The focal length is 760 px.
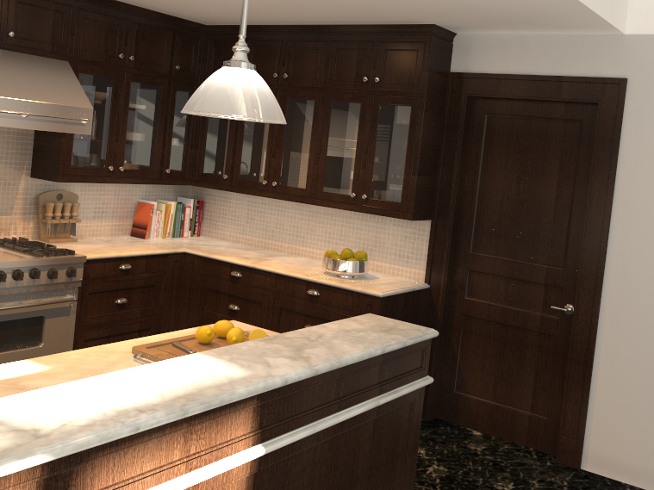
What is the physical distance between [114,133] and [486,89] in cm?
256

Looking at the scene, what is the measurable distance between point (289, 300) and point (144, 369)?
2.94 meters

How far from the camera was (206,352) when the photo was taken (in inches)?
92.7

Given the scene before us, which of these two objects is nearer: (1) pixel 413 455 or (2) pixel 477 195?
(1) pixel 413 455

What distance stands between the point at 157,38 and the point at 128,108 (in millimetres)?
571

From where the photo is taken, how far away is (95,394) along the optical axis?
191cm

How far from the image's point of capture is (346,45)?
508 centimetres

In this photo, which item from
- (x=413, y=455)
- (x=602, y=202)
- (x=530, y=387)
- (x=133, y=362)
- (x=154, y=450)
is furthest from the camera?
(x=530, y=387)

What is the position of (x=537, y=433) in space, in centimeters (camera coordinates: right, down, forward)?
(132, 118, 485)

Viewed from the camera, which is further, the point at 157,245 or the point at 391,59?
the point at 157,245

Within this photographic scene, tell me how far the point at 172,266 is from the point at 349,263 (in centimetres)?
138

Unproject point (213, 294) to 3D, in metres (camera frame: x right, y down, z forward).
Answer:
(-0.81, 0.35, 5.48)

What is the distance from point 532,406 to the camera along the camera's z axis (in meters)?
4.87

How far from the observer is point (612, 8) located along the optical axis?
4051mm

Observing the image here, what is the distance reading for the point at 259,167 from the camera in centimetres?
557

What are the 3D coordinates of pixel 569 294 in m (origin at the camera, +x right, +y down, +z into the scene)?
(1.49, 0.30, 4.68)

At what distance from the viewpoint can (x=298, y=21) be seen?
16.9 ft

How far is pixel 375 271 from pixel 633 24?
7.65ft

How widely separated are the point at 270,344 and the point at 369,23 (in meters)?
3.03

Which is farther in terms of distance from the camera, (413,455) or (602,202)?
(602,202)

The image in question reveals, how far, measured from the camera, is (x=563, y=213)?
469cm

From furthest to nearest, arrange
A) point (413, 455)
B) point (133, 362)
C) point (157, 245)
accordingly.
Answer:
point (157, 245)
point (413, 455)
point (133, 362)

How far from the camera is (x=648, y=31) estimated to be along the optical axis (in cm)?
424
